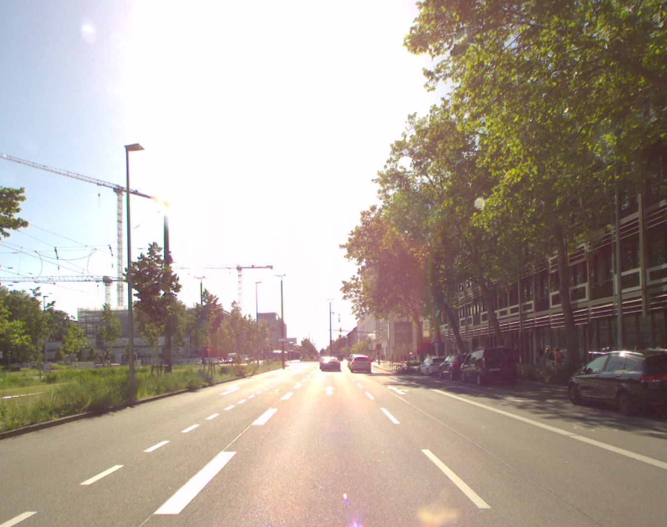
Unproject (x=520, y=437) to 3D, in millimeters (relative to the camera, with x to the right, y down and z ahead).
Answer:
(3304, 3037, 7980)

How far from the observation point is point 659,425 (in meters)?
9.54

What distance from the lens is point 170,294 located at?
2067 centimetres

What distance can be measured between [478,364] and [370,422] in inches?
547

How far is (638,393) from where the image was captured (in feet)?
36.0

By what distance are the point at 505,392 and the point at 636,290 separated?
14.1m

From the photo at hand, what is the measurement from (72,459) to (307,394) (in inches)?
452

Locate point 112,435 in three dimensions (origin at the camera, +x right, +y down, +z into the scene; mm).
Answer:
(-4209, 3197, 8333)

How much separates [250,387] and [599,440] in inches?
630

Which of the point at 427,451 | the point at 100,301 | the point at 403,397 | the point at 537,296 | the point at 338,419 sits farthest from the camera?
the point at 100,301

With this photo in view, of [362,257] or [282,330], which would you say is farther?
[282,330]

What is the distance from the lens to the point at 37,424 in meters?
9.00

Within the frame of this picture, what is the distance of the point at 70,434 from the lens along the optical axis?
8354mm

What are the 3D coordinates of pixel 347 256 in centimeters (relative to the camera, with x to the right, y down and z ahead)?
(119, -39, 4296)

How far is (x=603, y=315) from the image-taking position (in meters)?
27.6

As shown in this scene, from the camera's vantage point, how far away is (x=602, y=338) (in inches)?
1172

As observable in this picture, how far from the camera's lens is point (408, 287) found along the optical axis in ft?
103

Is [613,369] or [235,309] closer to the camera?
[613,369]

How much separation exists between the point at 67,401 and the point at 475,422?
11583 mm

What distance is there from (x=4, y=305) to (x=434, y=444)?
52863mm

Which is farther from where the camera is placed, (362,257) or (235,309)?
(362,257)

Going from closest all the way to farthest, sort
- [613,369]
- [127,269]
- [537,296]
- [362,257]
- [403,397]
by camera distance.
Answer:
[613,369]
[403,397]
[127,269]
[537,296]
[362,257]

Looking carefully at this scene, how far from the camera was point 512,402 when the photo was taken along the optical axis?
1418 cm
